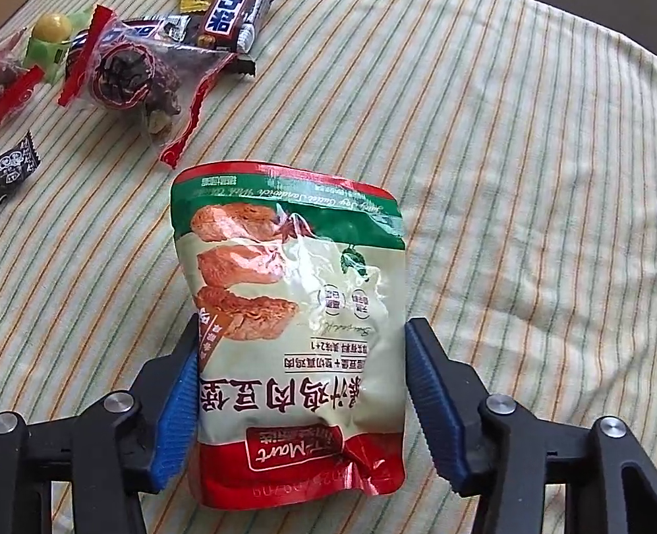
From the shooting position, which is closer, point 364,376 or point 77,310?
point 364,376

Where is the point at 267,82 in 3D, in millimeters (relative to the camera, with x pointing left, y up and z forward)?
(28, 86, 174)

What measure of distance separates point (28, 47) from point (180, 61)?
0.455ft

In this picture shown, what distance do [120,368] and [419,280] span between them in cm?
11.2

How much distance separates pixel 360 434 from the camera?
0.337 feet

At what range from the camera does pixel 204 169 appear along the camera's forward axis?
0.113 m

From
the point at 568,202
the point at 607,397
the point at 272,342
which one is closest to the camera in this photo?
the point at 272,342

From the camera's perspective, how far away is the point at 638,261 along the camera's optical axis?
14.5cm

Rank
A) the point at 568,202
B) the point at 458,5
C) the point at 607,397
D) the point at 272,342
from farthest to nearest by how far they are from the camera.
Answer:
the point at 458,5, the point at 568,202, the point at 607,397, the point at 272,342

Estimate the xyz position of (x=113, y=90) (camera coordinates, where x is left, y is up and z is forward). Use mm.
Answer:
(92, 74, 144)

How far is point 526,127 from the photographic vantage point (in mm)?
167

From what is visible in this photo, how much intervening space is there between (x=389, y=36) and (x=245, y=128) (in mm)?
93

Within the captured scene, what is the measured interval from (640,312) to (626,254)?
0.027m

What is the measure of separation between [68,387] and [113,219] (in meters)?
0.071

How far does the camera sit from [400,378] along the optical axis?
0.365 ft

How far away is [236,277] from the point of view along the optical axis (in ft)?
0.334

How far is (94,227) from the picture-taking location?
0.483 feet

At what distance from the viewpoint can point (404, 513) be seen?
0.374 ft

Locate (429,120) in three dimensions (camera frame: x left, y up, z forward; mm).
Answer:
(-46, 64, 168)

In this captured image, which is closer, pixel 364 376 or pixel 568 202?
pixel 364 376

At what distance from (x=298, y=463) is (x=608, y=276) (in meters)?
0.142

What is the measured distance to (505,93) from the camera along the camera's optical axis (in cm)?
17.4
